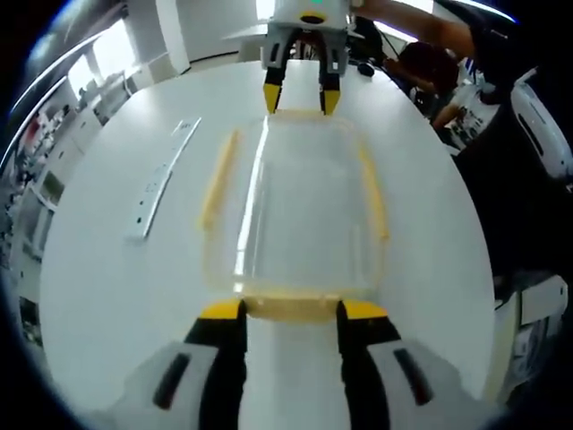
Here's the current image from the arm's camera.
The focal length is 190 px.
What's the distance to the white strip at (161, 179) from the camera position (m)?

0.266 meters

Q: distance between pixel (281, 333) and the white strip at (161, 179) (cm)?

29.6 centimeters

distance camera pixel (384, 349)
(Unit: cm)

5.6 centimeters

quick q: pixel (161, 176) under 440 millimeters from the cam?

Yes

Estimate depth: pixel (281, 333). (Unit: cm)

16.6 centimeters

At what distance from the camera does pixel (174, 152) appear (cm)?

29.7 centimeters

